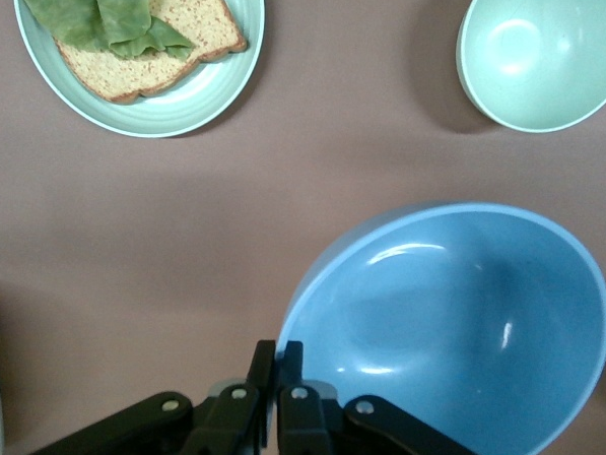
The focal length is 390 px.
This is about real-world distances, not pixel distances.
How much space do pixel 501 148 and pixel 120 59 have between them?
0.347m

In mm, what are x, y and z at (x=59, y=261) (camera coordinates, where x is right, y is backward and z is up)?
(-246, -395, -34)

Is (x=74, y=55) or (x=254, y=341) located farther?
(x=254, y=341)

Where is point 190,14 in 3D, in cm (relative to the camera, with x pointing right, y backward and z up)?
(-9.1, -31.5, 17.1)

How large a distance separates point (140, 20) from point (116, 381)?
0.364 meters

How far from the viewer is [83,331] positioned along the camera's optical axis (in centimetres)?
41.6

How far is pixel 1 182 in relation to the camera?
14.72 inches

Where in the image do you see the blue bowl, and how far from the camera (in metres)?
(463,325), 0.193 metres

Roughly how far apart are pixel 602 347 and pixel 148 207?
35.8 cm

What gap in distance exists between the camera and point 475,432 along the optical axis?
18.2 centimetres

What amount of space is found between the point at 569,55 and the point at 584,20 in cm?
2.6

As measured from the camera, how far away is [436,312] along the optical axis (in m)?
0.192

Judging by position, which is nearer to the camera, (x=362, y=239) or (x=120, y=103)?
(x=362, y=239)

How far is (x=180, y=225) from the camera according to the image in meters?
0.385

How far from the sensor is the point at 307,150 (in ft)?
1.203

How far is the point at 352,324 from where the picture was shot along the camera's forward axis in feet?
0.632

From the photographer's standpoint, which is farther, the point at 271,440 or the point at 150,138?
the point at 271,440

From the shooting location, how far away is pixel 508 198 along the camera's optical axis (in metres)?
0.380
